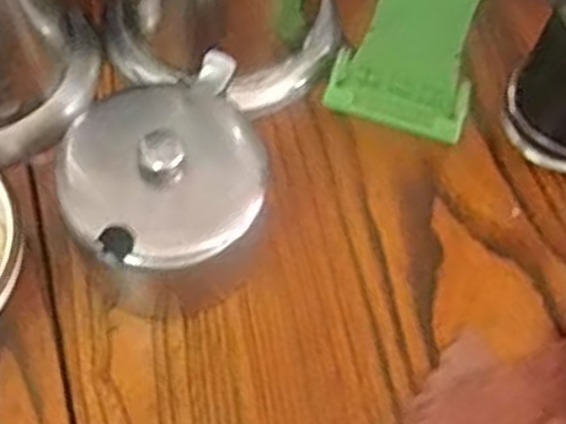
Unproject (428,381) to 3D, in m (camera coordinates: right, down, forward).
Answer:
(0.061, 0.071, 0.383)

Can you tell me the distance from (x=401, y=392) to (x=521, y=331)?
6.1 centimetres

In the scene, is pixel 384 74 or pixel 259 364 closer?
pixel 259 364

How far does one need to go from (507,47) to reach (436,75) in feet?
0.21

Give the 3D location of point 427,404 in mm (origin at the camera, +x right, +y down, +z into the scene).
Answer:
(60, 80, 377)

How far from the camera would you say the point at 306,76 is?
445 mm

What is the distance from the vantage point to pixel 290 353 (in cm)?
38.8

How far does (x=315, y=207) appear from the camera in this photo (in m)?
0.41

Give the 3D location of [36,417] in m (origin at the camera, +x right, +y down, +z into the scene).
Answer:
(-0.101, 0.084, 0.369)

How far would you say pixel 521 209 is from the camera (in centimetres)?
42.3

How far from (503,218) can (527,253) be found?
1.9 cm

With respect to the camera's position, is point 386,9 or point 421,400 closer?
point 421,400

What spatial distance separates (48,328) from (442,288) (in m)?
0.17

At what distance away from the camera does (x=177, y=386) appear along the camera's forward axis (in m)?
0.38

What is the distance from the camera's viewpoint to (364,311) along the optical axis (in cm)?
39.9

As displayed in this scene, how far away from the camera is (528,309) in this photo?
40.2cm

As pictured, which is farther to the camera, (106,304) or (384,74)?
(384,74)

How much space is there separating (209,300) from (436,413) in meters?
0.11

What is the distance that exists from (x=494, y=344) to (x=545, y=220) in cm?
6.7

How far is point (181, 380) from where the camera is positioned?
0.38 meters

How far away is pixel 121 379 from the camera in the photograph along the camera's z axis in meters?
0.38
